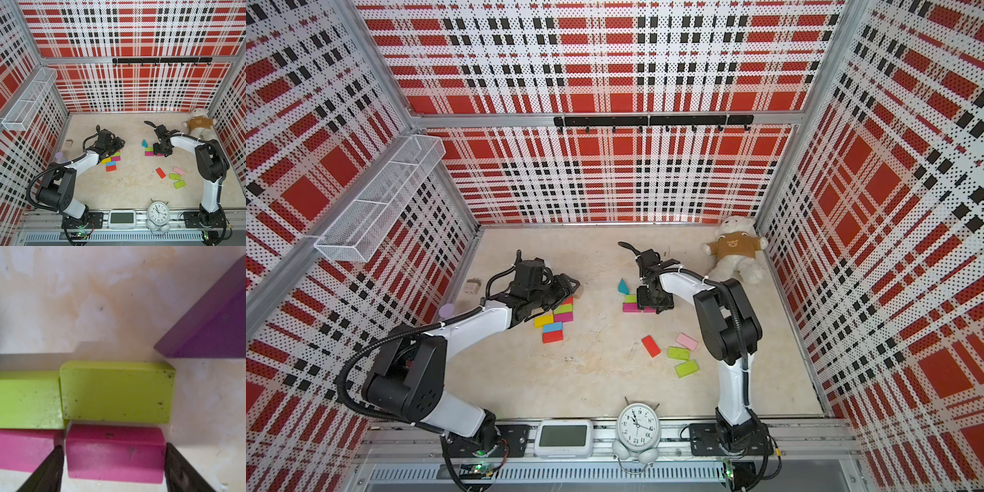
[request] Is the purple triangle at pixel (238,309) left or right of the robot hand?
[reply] right
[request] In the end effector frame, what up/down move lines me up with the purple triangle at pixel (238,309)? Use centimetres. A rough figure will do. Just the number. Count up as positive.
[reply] 8
